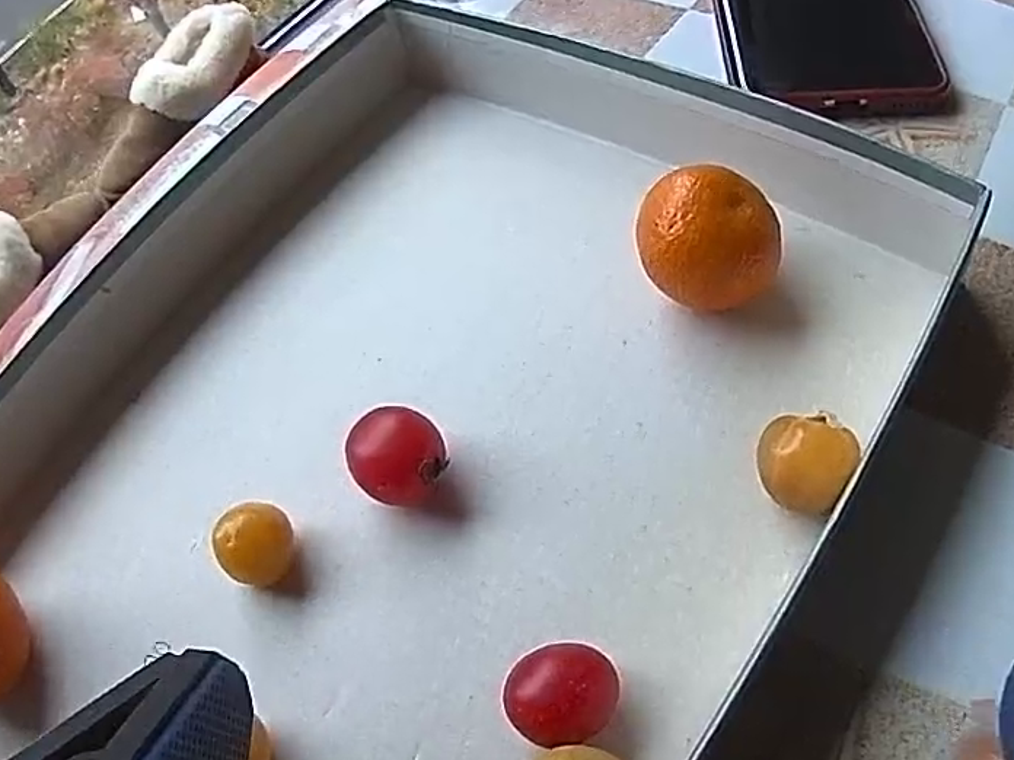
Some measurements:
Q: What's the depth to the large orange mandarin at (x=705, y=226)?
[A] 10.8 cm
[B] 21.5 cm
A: [B] 21.5 cm
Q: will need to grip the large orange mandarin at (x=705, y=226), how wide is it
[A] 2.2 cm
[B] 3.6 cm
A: [B] 3.6 cm
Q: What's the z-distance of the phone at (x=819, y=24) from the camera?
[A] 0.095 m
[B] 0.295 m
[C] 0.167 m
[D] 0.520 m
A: [B] 0.295 m
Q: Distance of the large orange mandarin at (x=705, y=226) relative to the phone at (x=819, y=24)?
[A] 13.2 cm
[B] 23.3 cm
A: [A] 13.2 cm
